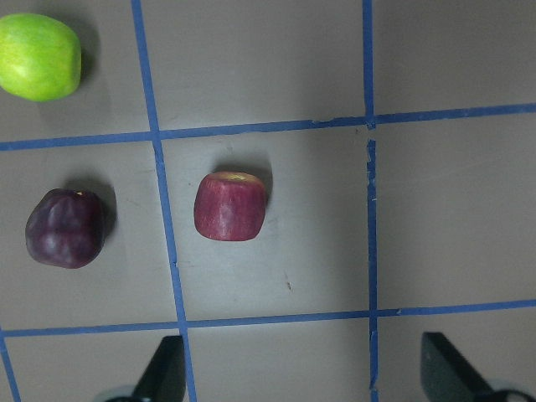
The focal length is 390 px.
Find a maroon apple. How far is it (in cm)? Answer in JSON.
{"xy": [66, 229], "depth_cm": 40.1}
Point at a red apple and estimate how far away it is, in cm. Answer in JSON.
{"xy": [230, 207], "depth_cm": 38.3}
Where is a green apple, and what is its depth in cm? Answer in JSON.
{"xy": [41, 57], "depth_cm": 35.4}
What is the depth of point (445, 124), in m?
0.427
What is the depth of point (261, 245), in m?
0.467
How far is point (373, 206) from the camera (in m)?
0.453
